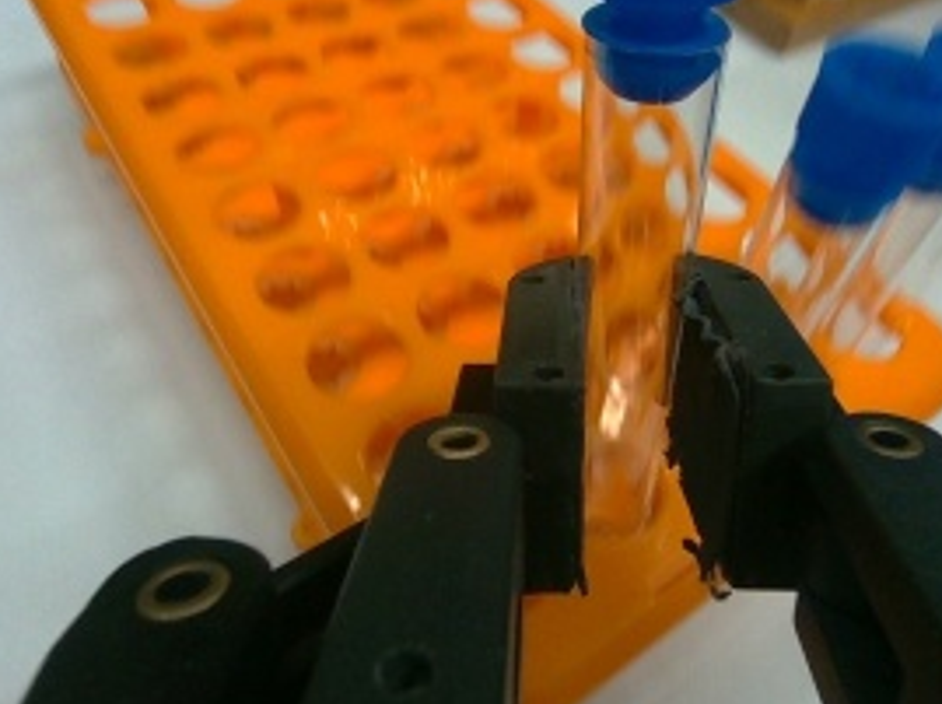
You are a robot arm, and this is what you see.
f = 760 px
| the blue cap at (884, 106) tip-to-tip length | 2 cm |
